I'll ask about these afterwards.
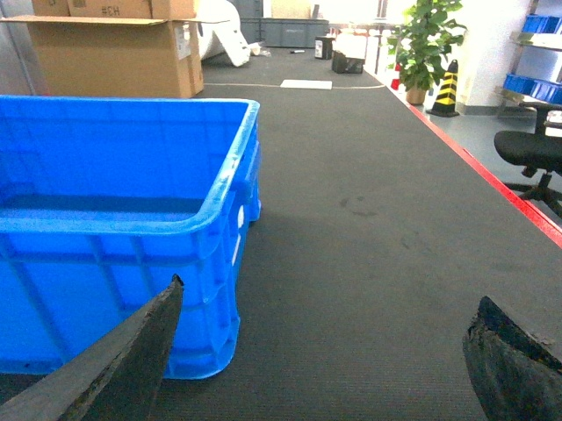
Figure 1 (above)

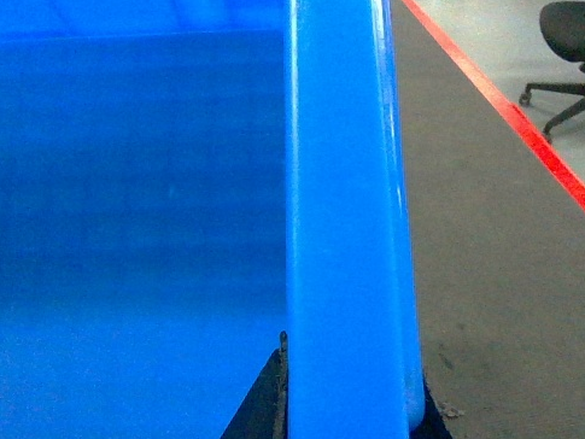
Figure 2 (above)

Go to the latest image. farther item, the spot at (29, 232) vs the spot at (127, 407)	spot at (29, 232)
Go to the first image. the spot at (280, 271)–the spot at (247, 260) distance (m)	0.051
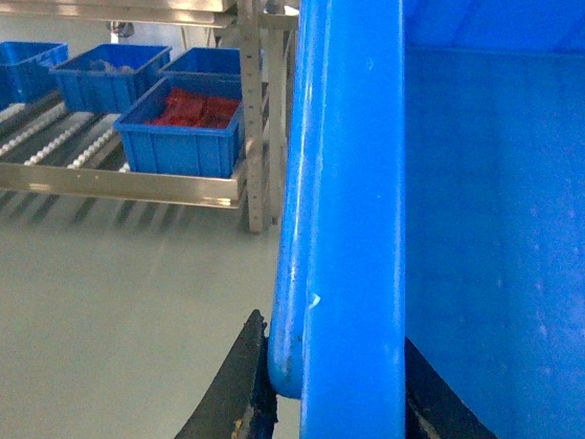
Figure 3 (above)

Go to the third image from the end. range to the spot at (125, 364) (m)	0.071
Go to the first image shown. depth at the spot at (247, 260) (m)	0.481
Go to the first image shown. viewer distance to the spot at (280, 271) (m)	0.460
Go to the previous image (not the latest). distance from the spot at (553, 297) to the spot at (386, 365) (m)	0.468
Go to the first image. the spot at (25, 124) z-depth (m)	0.517
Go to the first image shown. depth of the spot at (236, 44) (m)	1.818
